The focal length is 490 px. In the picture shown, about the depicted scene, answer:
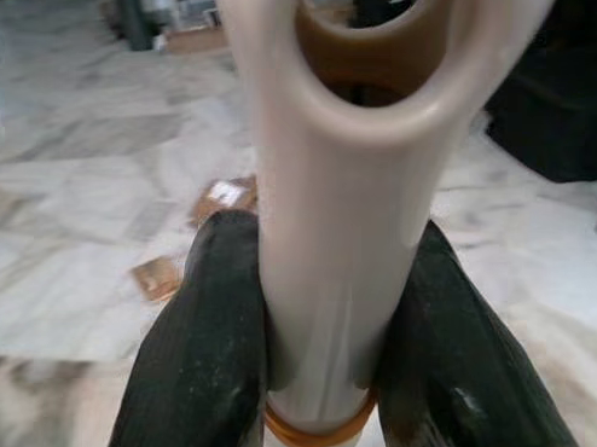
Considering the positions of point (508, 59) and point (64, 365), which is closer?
point (508, 59)

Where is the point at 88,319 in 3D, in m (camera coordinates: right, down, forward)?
(-0.460, 0.210, 1.068)

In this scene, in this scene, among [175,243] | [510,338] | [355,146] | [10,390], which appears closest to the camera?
[355,146]

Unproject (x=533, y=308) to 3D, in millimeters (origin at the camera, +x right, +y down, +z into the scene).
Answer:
(480, 174, 1031)

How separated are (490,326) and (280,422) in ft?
0.131

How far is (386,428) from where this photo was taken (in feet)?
0.251

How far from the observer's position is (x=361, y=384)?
81 mm

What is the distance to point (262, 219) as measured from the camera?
6.5 cm

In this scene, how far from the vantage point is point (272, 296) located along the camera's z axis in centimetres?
6.9

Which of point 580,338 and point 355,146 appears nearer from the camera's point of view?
point 355,146

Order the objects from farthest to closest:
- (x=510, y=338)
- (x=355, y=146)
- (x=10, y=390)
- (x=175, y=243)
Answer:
(x=175, y=243) > (x=10, y=390) > (x=510, y=338) > (x=355, y=146)

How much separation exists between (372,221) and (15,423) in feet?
3.474

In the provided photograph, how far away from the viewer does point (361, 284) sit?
63 mm

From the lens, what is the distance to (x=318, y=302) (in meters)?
0.066

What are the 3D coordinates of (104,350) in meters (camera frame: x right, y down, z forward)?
(-0.398, 0.261, 1.003)

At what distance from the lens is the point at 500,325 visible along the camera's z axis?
0.092 metres

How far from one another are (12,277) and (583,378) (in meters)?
1.252

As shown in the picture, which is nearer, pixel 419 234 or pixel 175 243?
pixel 419 234

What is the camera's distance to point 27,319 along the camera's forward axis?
3.536ft

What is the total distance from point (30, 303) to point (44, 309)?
0.044 metres

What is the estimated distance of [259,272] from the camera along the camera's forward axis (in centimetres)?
7.2

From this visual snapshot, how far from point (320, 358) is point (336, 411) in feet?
0.054

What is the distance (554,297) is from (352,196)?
113.7cm
